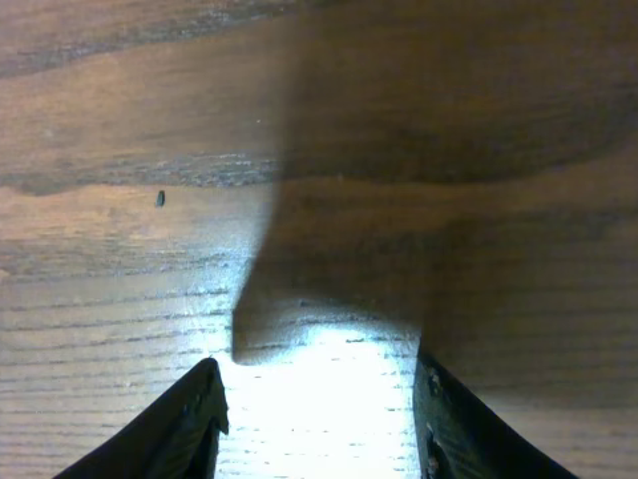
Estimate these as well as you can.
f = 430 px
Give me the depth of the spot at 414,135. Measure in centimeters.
8.2 centimeters.
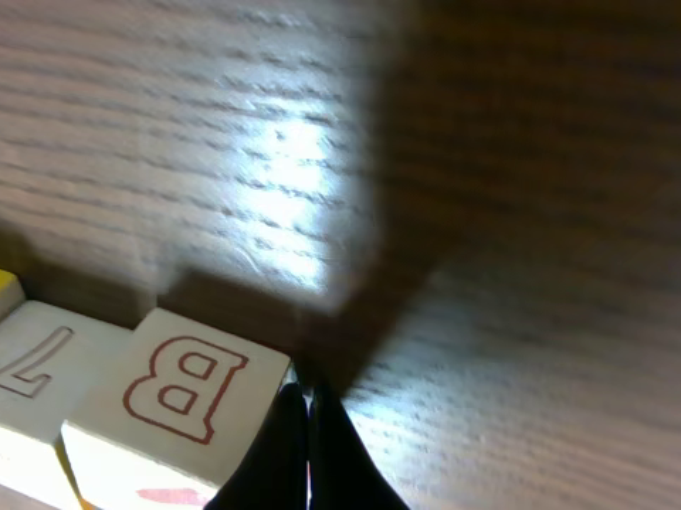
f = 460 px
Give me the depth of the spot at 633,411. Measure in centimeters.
7.7 centimeters.
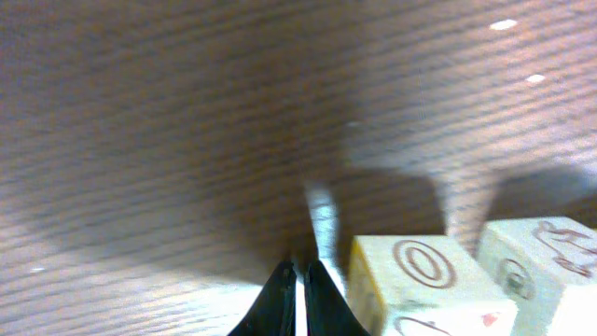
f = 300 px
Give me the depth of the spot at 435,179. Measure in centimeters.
8.8 centimeters.
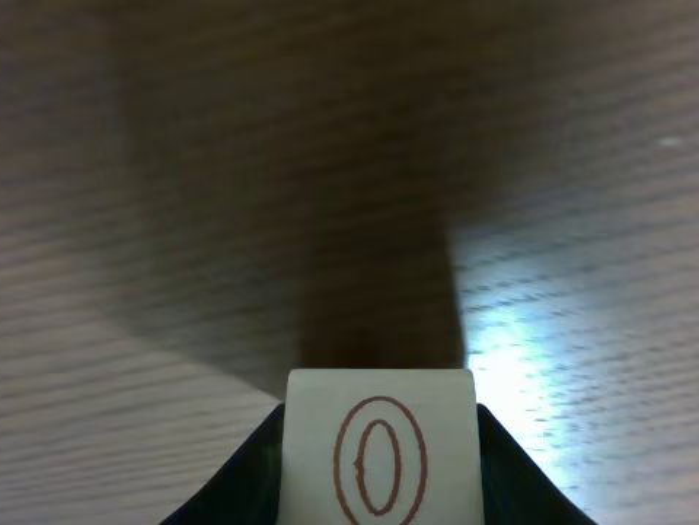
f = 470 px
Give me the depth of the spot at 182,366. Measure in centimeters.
10.3 centimeters.
